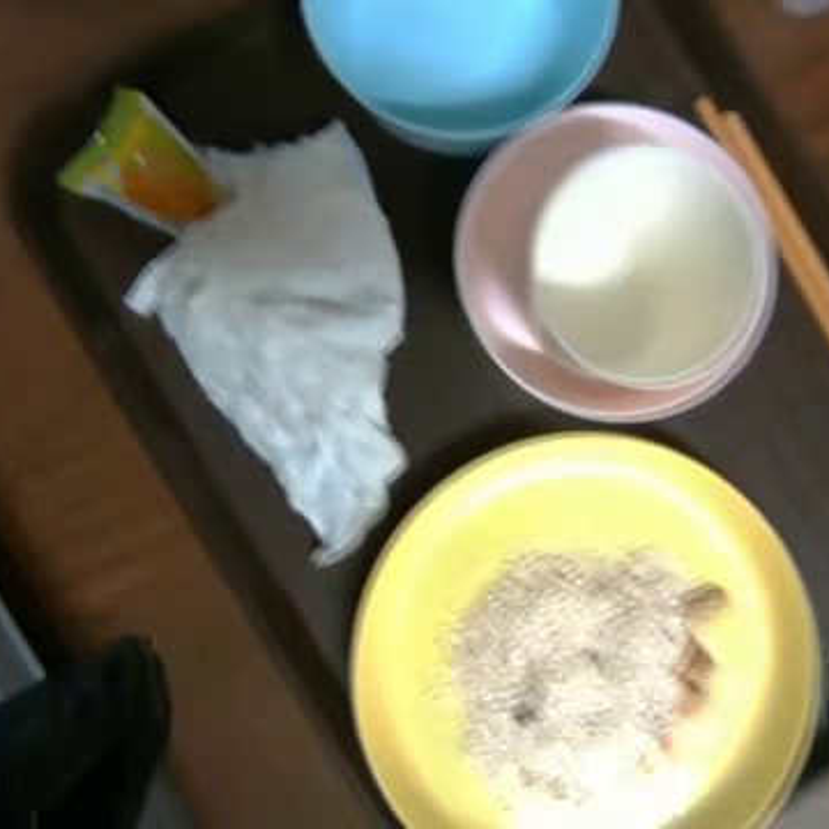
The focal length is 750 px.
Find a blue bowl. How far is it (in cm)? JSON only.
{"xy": [459, 67], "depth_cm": 30.4}
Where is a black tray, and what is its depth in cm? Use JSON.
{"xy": [236, 79], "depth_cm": 32.1}
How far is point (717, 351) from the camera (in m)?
0.28
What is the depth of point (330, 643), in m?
0.31
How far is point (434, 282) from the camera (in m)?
0.32
